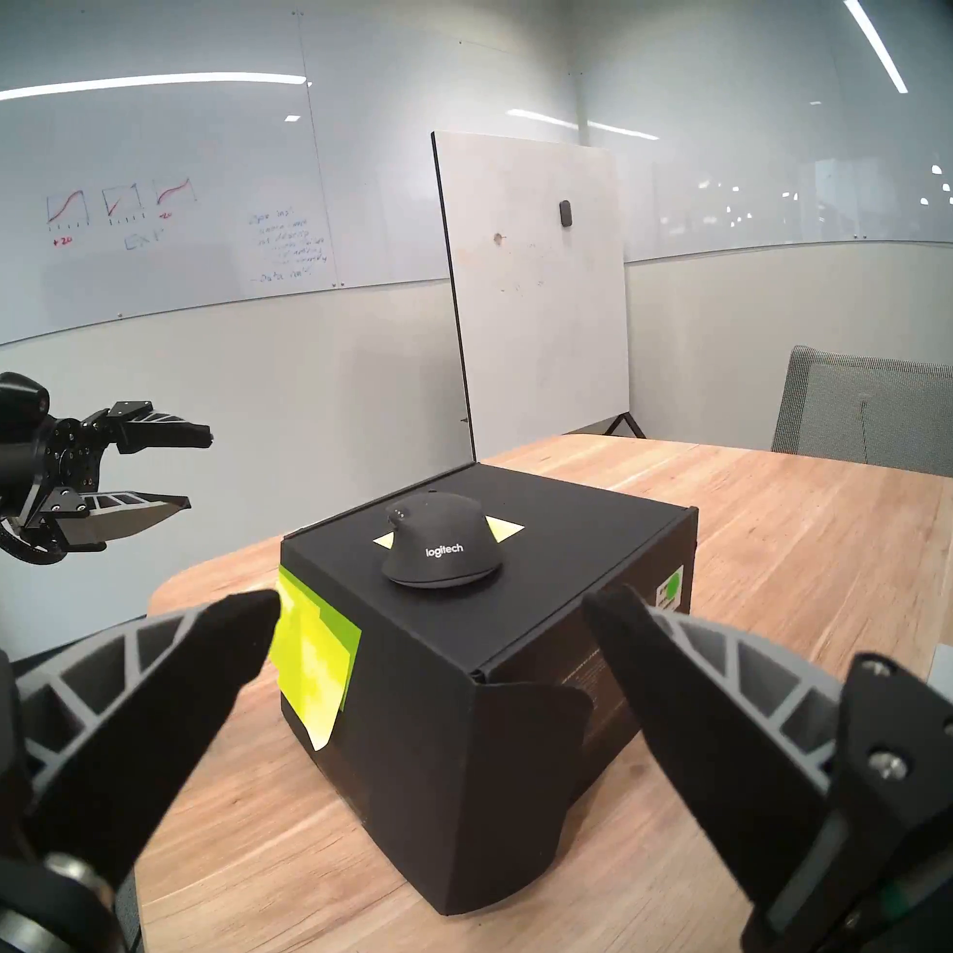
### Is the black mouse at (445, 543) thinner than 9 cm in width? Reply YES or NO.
YES

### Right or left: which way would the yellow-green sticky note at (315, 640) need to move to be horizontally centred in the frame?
right

